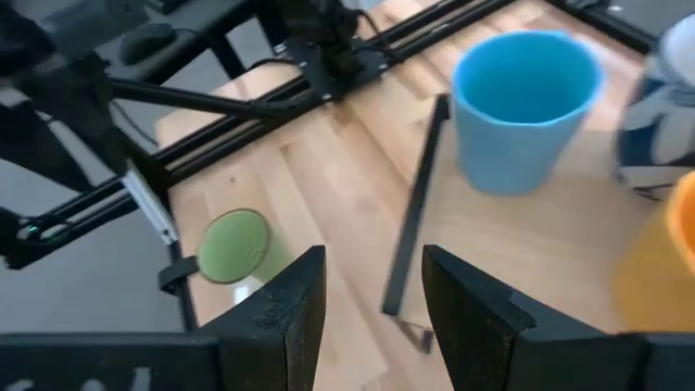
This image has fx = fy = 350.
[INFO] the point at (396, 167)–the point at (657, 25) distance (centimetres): 45.2
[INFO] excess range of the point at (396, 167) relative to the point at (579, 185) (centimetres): 22.3
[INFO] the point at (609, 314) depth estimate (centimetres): 23.3
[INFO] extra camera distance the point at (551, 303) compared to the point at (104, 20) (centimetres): 6.5
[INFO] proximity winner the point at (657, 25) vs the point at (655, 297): point at (655, 297)
